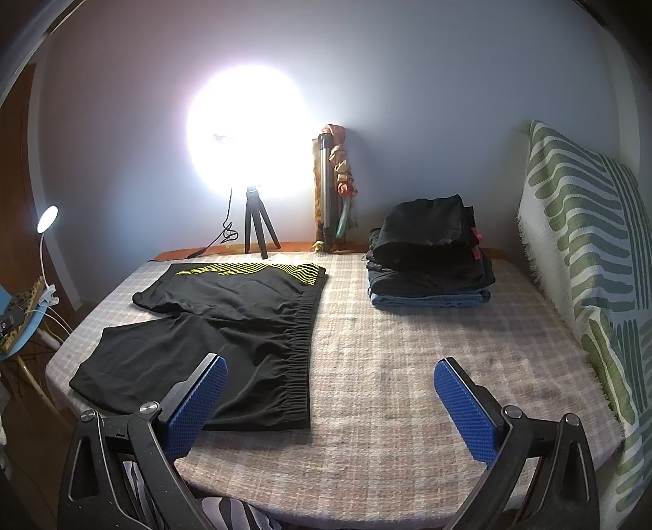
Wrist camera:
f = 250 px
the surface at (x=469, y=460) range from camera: 18.9 cm
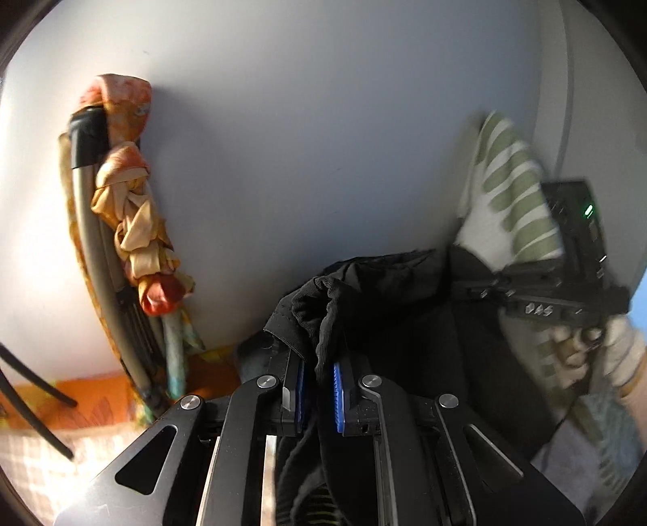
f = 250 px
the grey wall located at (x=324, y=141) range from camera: 23.5 cm
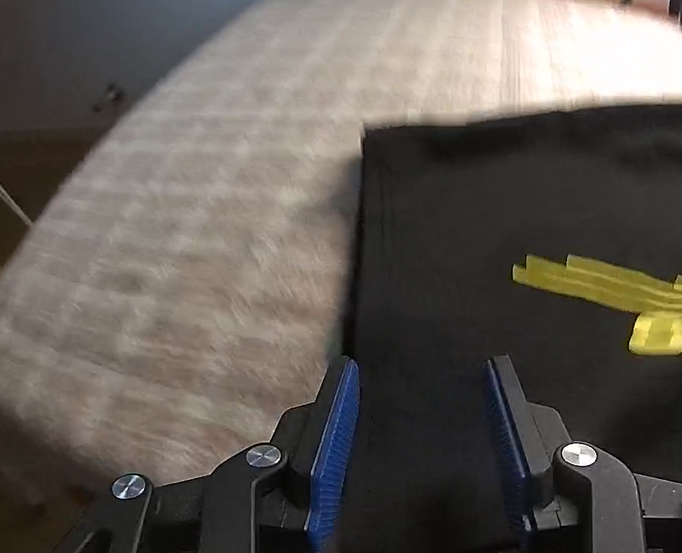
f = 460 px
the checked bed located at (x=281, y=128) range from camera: 27.6 cm
